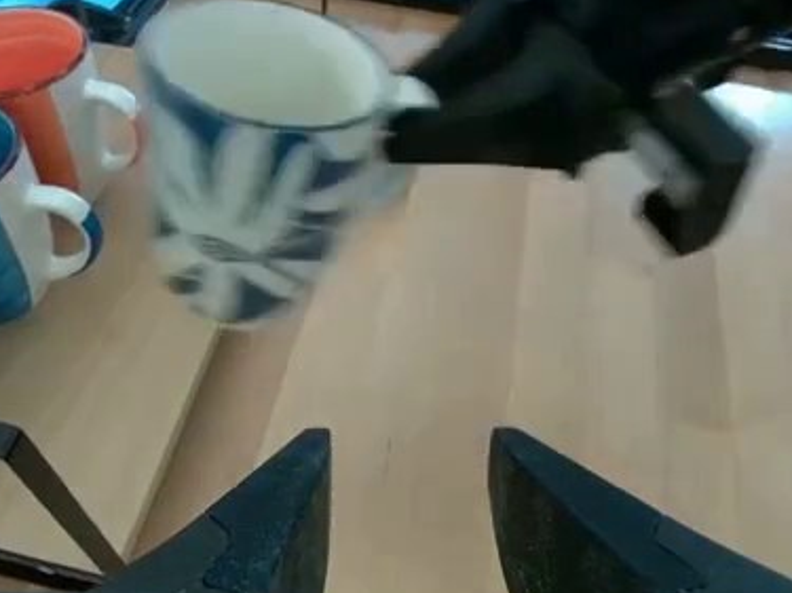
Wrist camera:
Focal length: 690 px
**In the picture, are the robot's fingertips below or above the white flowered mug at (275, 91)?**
In the picture, the robot's fingertips are below the white flowered mug at (275, 91).

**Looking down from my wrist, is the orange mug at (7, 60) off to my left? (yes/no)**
Yes

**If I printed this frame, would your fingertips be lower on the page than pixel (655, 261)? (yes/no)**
Yes.

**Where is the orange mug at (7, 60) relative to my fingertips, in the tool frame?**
Shift 20.9 centimeters to the left, 7.1 centimeters up and 33.3 centimeters forward.

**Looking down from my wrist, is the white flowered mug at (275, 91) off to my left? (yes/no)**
Yes

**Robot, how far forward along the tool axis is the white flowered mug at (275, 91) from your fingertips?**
Estimated 17.7 centimeters.

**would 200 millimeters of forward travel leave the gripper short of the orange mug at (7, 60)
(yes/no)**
Yes

